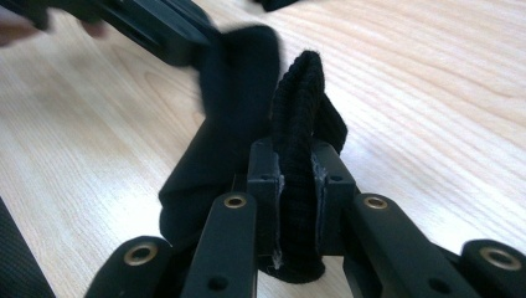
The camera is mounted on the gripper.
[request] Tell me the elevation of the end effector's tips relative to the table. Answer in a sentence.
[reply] The tips are 44 mm up.
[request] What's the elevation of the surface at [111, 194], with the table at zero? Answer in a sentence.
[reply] It's 0 mm up.
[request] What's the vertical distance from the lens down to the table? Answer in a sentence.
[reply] The camera is at 149 mm.
